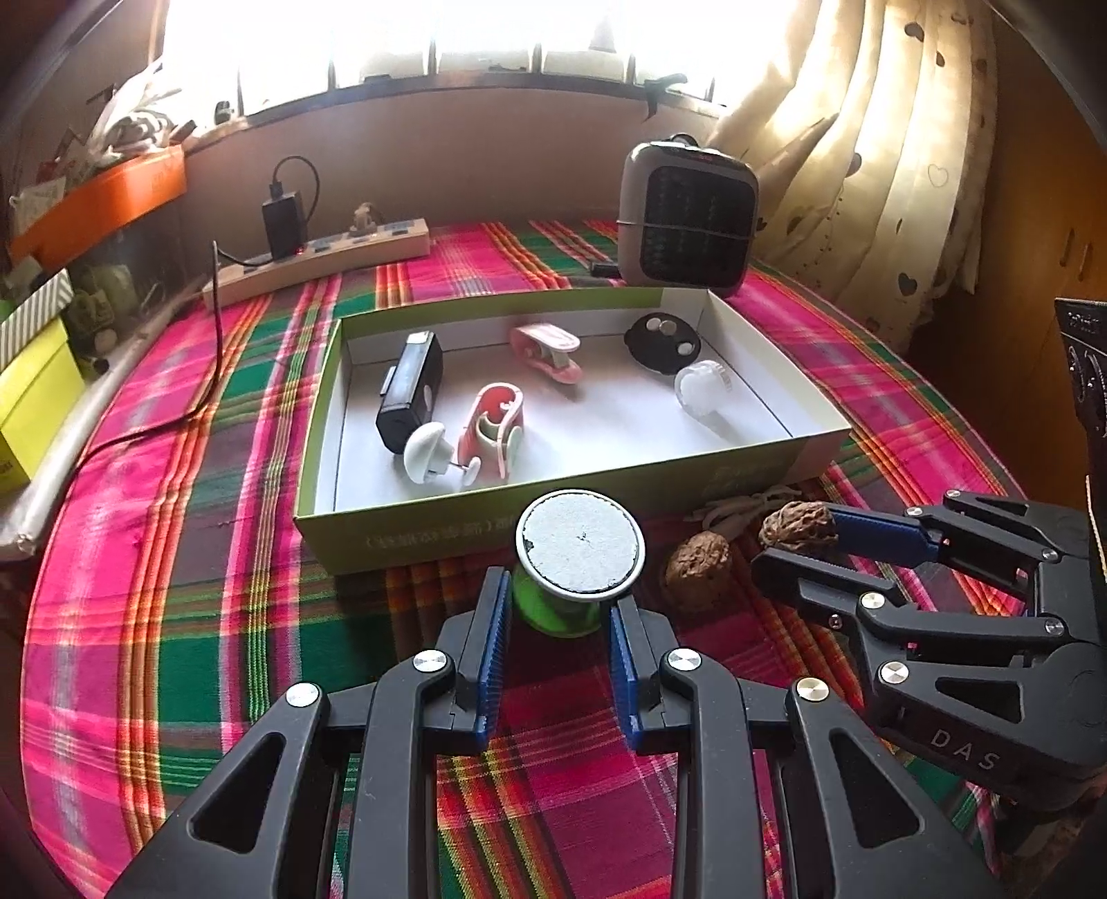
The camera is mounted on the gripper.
Query: Assuming identical actual sizes, which would cover fewer pixels: the green-and-white spool or the beige power strip?
Result: The beige power strip
Query: If the image were wrongly displayed as its mirror image, which way would one look from the green-and-white spool to find the beige power strip, right or left?
Result: Right
Query: If you walked around to the far side and faced the camera, would the beige power strip be on your right or left relative to the green-and-white spool?
Result: Right
Query: If the robot must leave behind whichever item appears nearer the top of the photo, which of the green-and-white spool or the beige power strip does it take?
Result: The green-and-white spool
Query: For a time-of-flight sensor at the lens, would the green-and-white spool or the beige power strip return its echo earlier? Answer the green-and-white spool or the beige power strip.
Result: The green-and-white spool
